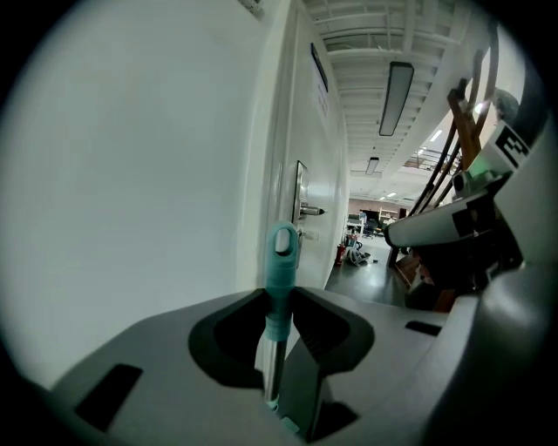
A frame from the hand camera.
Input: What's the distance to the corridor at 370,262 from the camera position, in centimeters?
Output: Approx. 261.2 cm.
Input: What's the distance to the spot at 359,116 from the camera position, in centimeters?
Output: Approx. 153.0 cm.
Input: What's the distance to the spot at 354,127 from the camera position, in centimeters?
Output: Approx. 186.6 cm.
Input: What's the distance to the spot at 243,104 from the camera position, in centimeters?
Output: Approx. 14.6 cm.
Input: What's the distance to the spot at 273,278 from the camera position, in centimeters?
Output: Approx. 9.8 cm.
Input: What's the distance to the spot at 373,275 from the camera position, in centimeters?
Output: Approx. 212.5 cm.
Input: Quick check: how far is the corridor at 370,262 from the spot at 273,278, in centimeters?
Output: Approx. 338.7 cm.
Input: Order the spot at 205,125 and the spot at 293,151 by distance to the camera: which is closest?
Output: The spot at 205,125.
